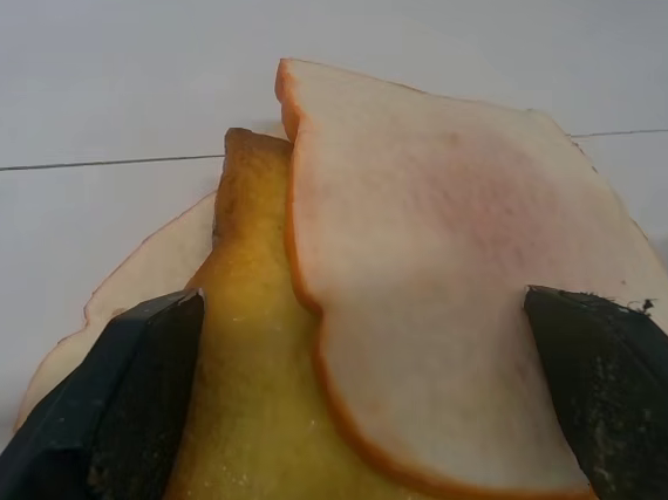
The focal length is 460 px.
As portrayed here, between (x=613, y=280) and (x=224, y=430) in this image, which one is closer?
(x=224, y=430)

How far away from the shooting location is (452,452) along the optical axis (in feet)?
0.268

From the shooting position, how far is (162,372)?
2.95 inches

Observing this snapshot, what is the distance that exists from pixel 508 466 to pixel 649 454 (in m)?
0.025

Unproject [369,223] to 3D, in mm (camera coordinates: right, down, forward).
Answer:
(8, -6, 100)

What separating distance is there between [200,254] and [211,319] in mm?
34

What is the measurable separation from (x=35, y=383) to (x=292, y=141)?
85mm

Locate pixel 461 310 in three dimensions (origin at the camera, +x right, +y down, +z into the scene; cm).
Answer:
(2.8, 1.3, 10.2)

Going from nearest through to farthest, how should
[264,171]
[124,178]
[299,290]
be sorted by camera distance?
1. [299,290]
2. [264,171]
3. [124,178]

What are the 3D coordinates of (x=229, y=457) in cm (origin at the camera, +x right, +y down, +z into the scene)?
(-1.9, 3.7, 8.1)

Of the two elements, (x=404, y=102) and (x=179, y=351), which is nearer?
(x=179, y=351)

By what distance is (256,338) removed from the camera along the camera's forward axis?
0.095 metres

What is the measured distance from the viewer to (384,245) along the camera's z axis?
97 mm

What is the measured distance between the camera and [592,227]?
0.448ft

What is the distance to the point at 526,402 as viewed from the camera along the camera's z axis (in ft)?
0.301

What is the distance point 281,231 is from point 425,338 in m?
0.040

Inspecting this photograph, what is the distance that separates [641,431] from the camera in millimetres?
65

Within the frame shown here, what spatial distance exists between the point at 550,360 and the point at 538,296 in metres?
0.014

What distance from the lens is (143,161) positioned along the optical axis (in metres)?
0.167

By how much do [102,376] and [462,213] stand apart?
87 mm

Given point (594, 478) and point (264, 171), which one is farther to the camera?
point (264, 171)

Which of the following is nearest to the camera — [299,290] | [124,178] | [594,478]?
[594,478]

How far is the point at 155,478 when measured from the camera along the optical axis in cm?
7.3
